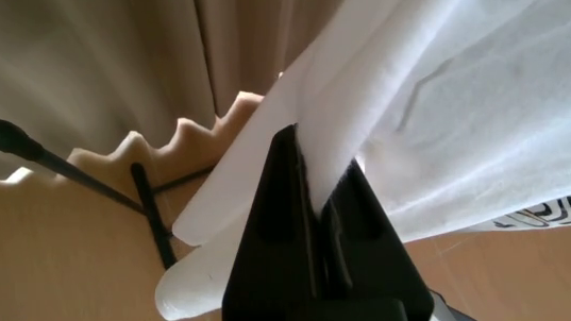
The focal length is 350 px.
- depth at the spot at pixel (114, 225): 1165 mm
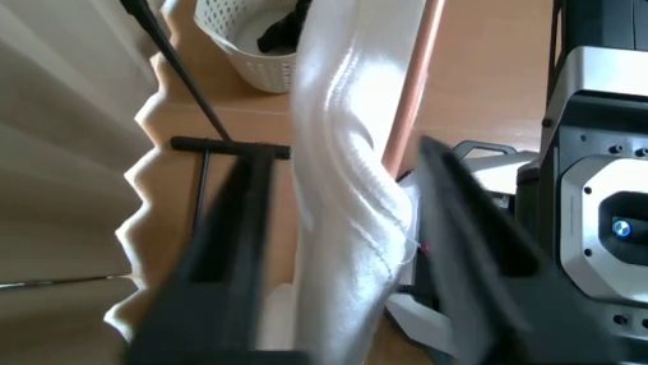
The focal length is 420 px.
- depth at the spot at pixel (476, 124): 1399 mm
